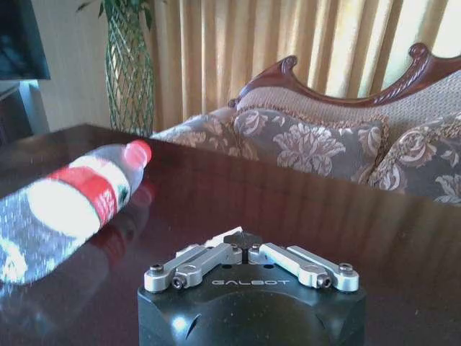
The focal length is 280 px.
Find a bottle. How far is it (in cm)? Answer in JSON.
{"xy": [73, 202], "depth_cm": 22.7}
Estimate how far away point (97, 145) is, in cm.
48.2
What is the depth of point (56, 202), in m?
0.221
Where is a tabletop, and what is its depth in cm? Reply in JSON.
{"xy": [302, 210], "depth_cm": 30.9}
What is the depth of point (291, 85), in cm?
150.1
